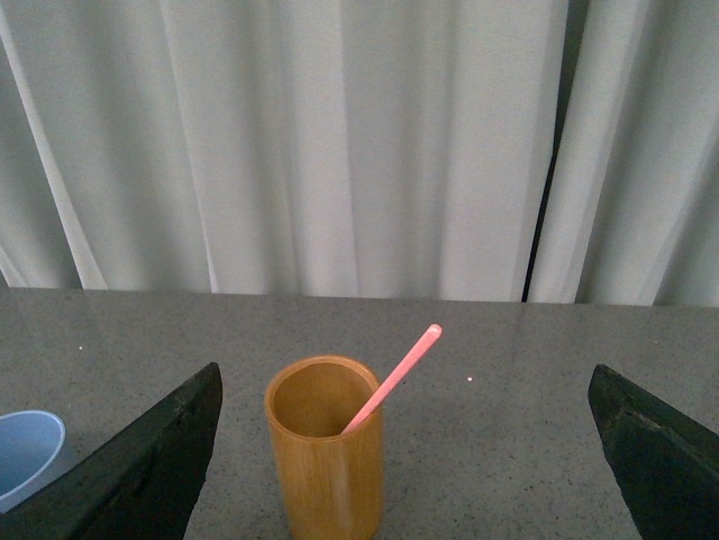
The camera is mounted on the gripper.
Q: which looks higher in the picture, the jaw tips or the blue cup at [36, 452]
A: In the picture, the jaw tips appear higher than the blue cup at [36, 452].
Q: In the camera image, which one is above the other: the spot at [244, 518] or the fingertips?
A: In the camera image, the fingertips are above the spot at [244, 518].
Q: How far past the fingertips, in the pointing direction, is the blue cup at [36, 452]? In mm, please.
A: The approach depth from the fingertips to the blue cup at [36, 452] is about 148 mm.
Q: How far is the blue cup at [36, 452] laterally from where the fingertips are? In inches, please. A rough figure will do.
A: The side-to-side move that centers the gripper on the blue cup at [36, 452] is 10 in to the left.
